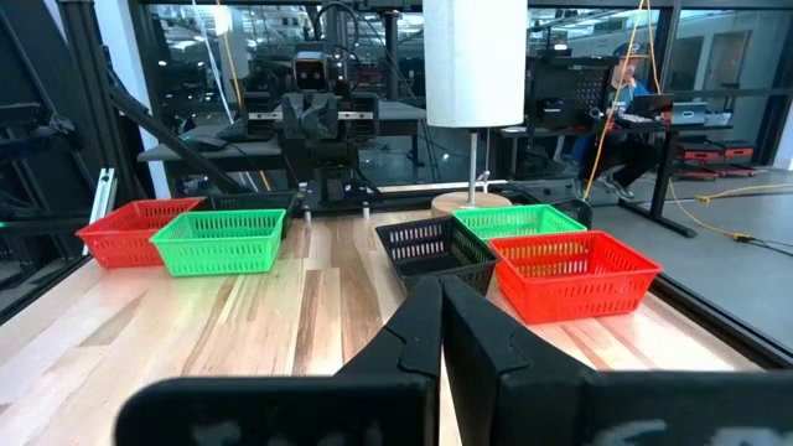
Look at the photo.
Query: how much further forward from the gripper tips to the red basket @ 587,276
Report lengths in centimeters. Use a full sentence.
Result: Looking down the gripper's axis, the fingertips are behind the red basket @ 587,276 by 24.4 centimeters.
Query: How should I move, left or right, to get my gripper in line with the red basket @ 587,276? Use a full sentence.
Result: The lateral correction needed for the red basket @ 587,276 is to the right.
